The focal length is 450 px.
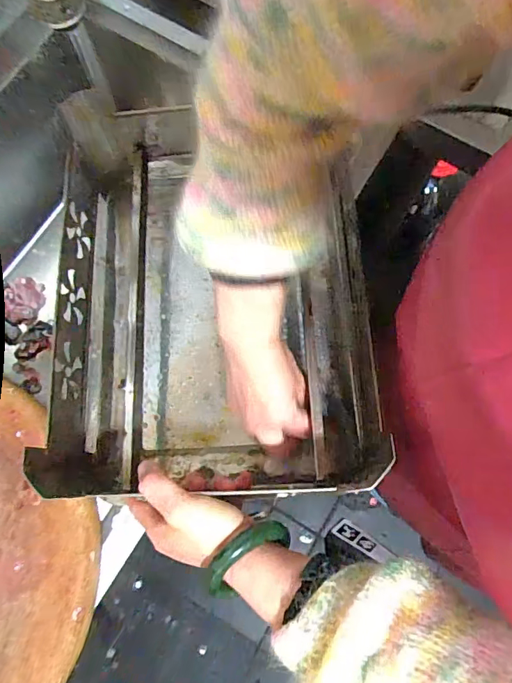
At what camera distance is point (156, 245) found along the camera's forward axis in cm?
55.3

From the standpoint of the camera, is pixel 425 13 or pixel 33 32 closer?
pixel 425 13

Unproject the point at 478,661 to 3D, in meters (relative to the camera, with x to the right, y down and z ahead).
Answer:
(0.119, 0.171, 0.243)

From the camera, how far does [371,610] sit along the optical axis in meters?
0.273

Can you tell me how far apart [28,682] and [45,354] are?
492 millimetres

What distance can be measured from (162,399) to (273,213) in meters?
0.274

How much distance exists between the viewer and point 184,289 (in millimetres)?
531

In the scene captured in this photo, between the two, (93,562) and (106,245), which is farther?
(106,245)

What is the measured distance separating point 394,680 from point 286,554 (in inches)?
4.05

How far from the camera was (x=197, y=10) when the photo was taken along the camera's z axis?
58.3 cm

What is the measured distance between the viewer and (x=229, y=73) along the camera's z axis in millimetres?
250

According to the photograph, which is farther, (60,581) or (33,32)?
(33,32)

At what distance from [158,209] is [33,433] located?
0.986ft

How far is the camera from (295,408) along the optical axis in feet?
1.400

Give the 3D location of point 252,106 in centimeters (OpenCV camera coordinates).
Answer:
(-0.2, -13.3, 25.7)

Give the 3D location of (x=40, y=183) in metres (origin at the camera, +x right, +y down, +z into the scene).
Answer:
(-0.376, -0.277, 0.795)

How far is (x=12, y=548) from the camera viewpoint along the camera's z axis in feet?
1.430

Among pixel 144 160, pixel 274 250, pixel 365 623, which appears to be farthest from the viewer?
pixel 144 160

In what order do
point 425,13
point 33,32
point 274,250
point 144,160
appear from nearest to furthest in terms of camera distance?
point 425,13
point 274,250
point 144,160
point 33,32

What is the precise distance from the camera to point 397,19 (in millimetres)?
188

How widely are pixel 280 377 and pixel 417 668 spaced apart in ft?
0.757

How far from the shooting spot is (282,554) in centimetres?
33.1

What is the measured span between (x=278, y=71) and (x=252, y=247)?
0.114 meters
